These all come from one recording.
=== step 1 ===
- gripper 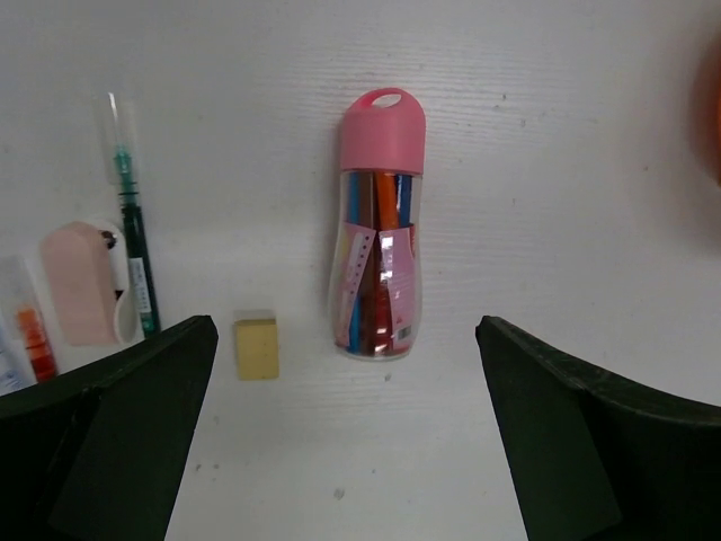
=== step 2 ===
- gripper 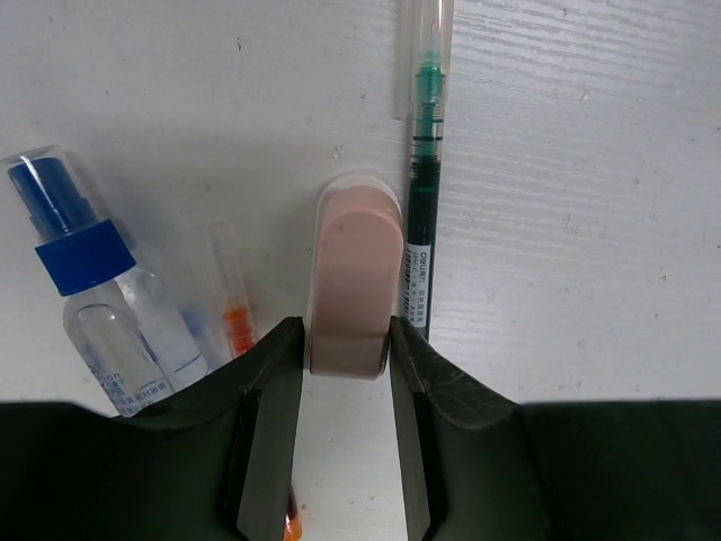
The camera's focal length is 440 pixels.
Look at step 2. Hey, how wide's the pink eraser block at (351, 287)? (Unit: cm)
2.2 cm.

